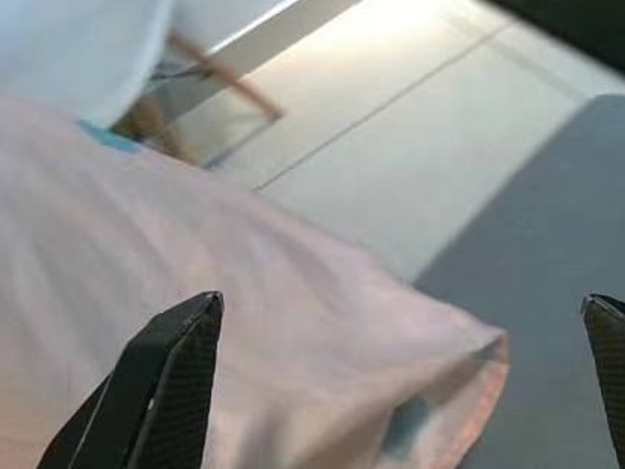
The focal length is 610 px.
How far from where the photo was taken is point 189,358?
3.71 inches

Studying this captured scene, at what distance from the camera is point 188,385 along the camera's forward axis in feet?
0.303

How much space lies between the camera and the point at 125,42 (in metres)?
0.889

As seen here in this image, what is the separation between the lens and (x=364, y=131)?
1.147 metres

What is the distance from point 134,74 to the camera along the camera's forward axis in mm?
840

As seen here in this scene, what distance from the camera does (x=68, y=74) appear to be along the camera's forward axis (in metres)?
0.901

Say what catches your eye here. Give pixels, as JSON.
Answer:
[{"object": "pillow", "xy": [41, 316]}]

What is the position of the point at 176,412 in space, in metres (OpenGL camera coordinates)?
(-0.019, -0.025, -0.086)

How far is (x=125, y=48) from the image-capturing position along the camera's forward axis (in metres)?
0.880

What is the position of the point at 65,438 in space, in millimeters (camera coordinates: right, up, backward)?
(-31, -26, -79)

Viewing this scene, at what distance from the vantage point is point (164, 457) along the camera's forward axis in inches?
3.19
